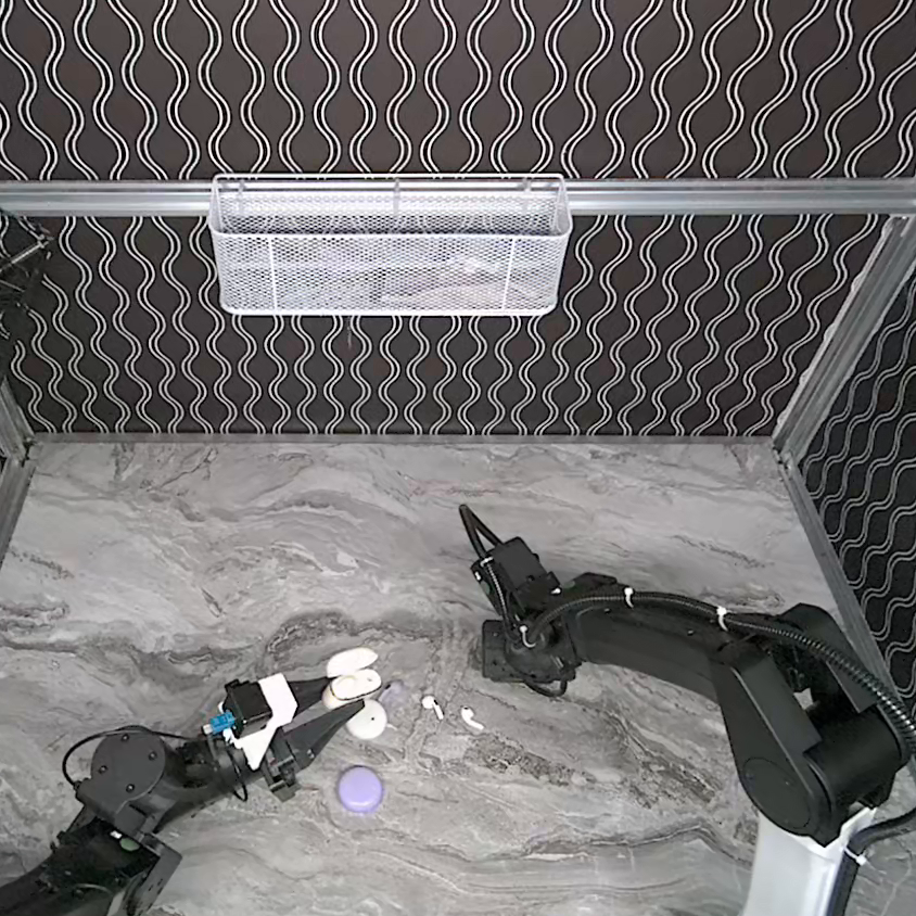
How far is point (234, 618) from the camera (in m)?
1.037
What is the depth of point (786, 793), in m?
0.516
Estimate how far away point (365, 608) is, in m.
1.041
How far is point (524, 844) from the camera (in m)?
0.859
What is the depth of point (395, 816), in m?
0.880
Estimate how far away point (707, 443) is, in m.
1.243
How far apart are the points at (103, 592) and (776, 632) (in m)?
0.797
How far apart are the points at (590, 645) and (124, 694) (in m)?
0.563
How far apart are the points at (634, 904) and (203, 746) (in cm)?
47.8
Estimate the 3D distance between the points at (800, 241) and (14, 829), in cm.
114.9
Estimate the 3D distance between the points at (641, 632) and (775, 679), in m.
0.118
